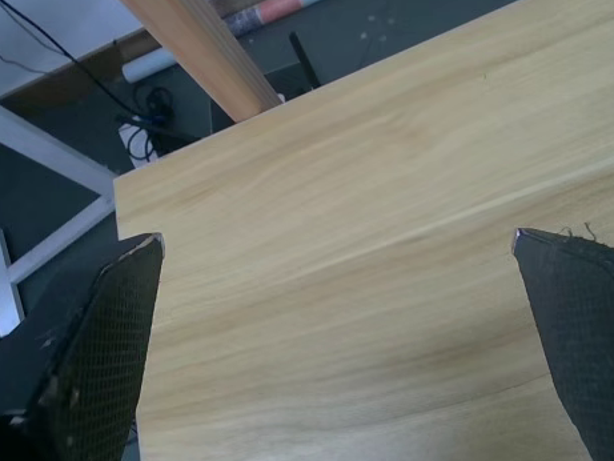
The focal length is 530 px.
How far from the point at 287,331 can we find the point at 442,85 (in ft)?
0.473

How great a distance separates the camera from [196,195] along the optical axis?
30.0 centimetres

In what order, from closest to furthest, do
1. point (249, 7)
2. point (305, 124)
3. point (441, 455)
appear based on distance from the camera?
point (441, 455)
point (305, 124)
point (249, 7)

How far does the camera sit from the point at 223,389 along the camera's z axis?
0.247 m

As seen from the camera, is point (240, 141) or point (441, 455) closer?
point (441, 455)

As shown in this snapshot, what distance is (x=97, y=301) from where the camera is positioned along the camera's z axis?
2.76 inches

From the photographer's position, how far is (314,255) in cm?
25.5

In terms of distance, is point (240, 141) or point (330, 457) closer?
point (330, 457)

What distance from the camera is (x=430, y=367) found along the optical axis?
217 mm

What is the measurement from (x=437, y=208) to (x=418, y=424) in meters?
0.093

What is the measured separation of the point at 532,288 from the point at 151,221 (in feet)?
0.804

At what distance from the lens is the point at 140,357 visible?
0.090m

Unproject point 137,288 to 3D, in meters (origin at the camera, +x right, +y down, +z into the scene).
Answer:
(-0.028, 0.009, 0.086)

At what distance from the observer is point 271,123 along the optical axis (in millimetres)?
297

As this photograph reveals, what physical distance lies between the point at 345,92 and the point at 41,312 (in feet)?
0.786

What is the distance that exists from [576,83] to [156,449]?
25.8 cm

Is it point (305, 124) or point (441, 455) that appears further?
point (305, 124)

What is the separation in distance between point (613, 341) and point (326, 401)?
6.57 inches

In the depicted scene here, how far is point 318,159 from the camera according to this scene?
0.905 feet

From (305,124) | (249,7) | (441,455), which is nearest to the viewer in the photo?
(441,455)

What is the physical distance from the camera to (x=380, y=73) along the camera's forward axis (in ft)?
0.922

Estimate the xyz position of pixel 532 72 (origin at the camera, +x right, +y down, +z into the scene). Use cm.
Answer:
(10.7, -7.6, 24.8)

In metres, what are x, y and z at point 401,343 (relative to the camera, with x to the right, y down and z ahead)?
(0.039, 0.047, 0.225)
